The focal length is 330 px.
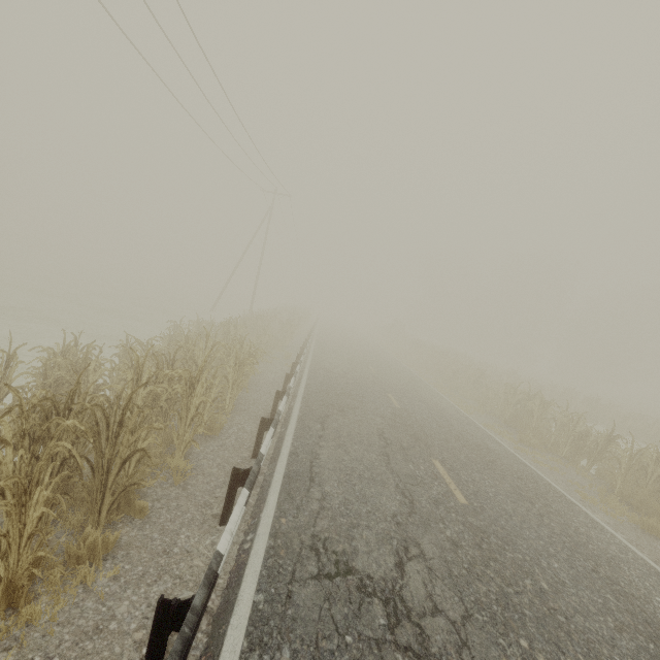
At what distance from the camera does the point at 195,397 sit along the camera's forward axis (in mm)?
5609

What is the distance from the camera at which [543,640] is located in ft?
12.4

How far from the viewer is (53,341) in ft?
43.0

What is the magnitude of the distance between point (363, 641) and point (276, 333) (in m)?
21.2

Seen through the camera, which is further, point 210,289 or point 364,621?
point 210,289

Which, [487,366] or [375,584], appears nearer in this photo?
[375,584]

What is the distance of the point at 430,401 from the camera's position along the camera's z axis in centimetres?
1475

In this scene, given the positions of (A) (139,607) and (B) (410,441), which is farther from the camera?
(B) (410,441)

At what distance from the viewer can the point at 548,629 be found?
3.95 meters

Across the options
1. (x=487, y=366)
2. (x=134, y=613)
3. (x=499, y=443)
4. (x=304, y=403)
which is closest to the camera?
(x=134, y=613)

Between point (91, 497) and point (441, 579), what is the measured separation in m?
4.78

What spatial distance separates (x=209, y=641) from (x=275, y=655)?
2.10 feet

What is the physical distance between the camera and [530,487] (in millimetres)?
8180

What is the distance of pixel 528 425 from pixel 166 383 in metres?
13.7

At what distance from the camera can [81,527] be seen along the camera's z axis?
407 centimetres

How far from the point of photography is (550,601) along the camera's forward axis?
4.41 m

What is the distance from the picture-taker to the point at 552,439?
43.9ft

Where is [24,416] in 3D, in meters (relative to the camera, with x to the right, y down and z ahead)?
(-2.88, 0.81, 3.11)

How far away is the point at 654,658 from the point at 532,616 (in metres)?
1.42

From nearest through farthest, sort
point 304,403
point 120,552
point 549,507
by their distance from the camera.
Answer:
point 120,552
point 549,507
point 304,403
